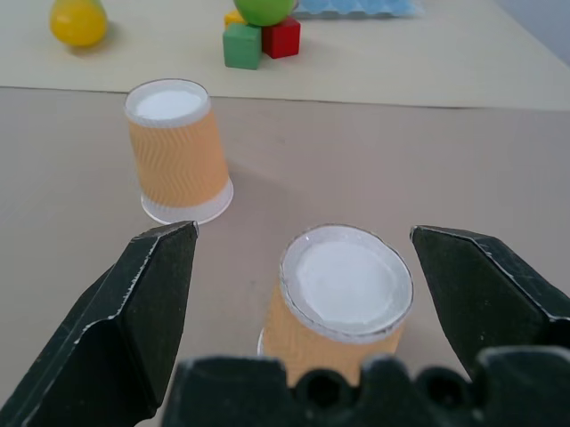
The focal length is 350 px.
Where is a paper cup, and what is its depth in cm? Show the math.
Location: (184, 181)
Edge pixels: (135, 159), (220, 144)
Apparent span = sqrt((220 - 135)**2 + (159 - 144)**2) = 86 px
True span ~ 6.0 cm
Depth = focal length * true span / apparent span = 350 * 6.0 / 86 = 24.4 cm
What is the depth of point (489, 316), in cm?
7.0
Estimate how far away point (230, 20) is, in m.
0.450
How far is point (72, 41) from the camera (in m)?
0.442
